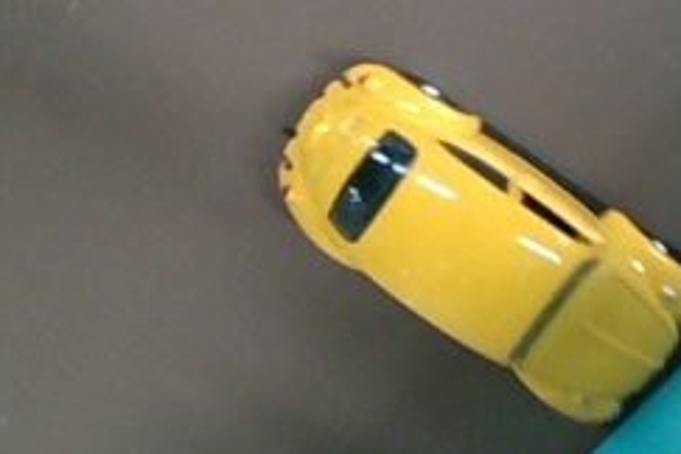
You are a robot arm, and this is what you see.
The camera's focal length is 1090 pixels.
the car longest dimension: 10.7 cm.
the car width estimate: 4.5 cm.
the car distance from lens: 24.6 cm.
